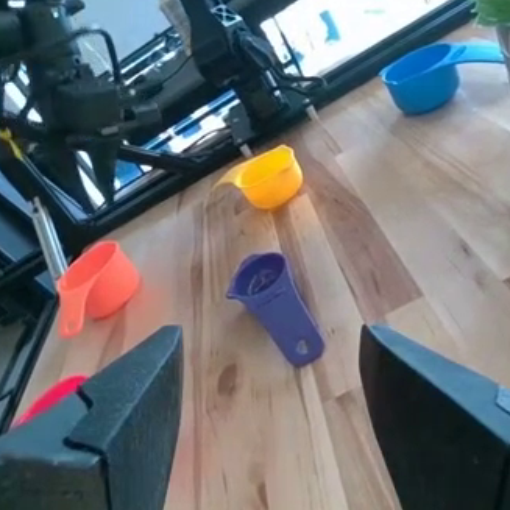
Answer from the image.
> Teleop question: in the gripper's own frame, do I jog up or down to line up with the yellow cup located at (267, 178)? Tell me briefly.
You'd move down.
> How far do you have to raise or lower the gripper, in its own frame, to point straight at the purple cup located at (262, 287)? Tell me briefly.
Shift 12.1 cm down.
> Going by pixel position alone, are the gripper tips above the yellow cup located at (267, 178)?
No.
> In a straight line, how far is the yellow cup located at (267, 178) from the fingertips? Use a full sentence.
The fingertips are 43.8 cm from the yellow cup located at (267, 178).
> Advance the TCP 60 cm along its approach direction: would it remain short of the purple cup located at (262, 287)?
no
